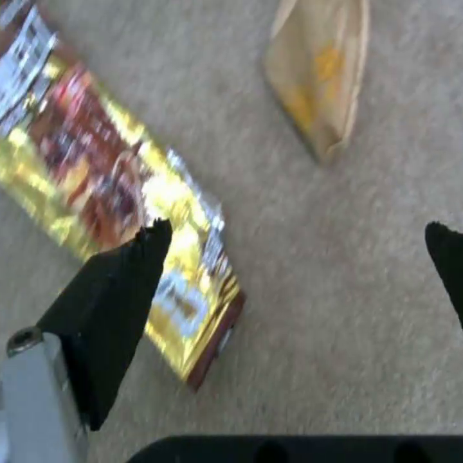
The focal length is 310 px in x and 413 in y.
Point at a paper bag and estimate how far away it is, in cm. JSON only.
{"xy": [319, 71], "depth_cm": 19.1}
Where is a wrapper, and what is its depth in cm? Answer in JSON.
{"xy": [88, 154], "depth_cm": 18.1}
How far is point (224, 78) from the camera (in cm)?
22.6
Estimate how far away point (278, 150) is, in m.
0.223
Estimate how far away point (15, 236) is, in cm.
17.3
